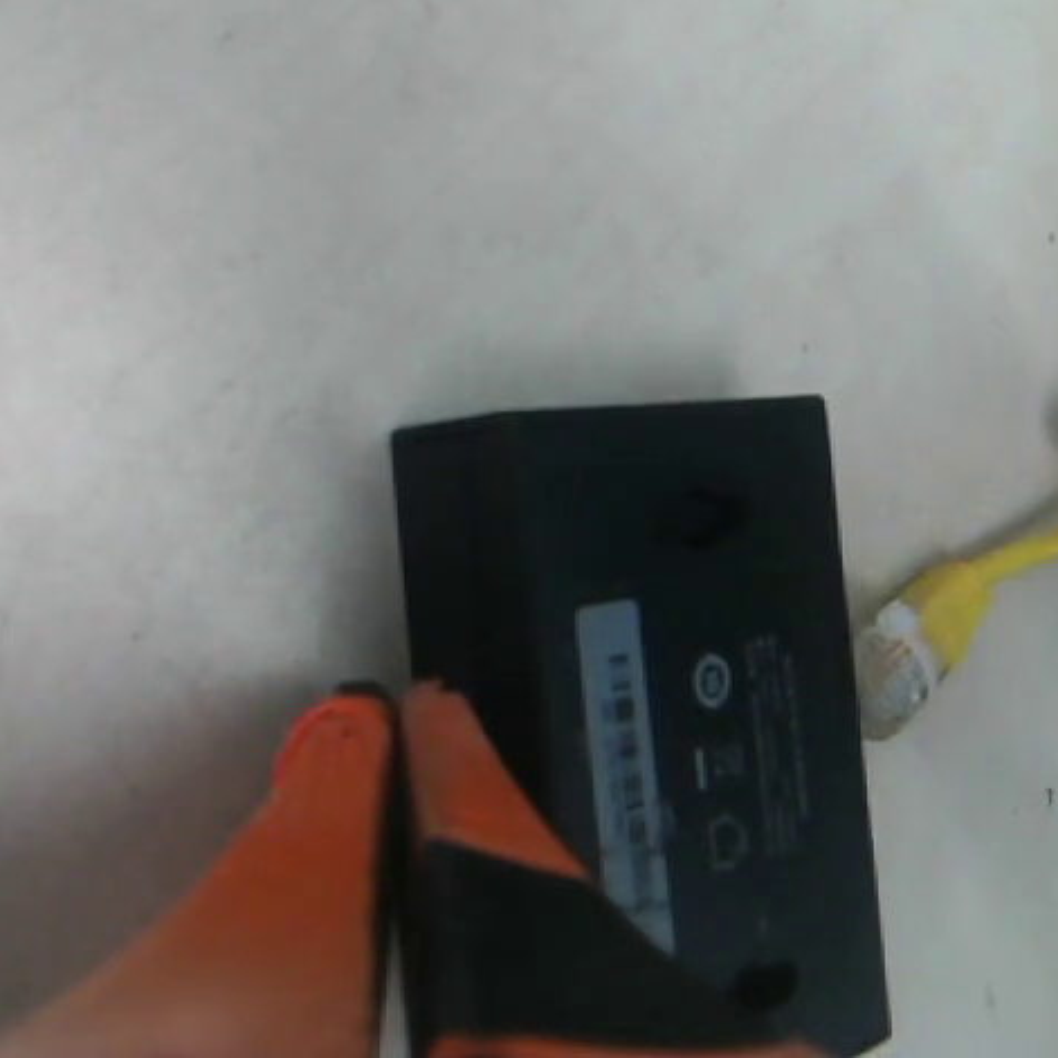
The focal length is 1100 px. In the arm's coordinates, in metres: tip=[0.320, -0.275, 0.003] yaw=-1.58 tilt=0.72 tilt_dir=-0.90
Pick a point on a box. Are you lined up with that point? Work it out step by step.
Box: pixel (661, 562)
Where the gripper would land, going straight down: (373, 754)
Error right in the picture ≈ 0.021 m
Error up in the picture ≈ 0.021 m
Picture right, in the arm's axes = (cos(yaw), sin(yaw)) = (cos(-1.58), sin(-1.58)) = (-0.009, -1.000)
Picture up, in the arm's axes = (-sin(yaw), cos(yaw)) = (1.000, -0.009)
Move = error right × picture right + error up × picture up = 0.021 × (-0.009, -1.000) + 0.021 × (1.000, -0.009) = (0.021, -0.021) m
New position = tip + move = (0.320, -0.275) + (0.021, -0.021) = (0.341, -0.296) m
Length of the move = √(0.021² + (-0.021)²) = 0.030 m
Lined up (within 0.02 m)? 0.030 ≥ 0.02, so no
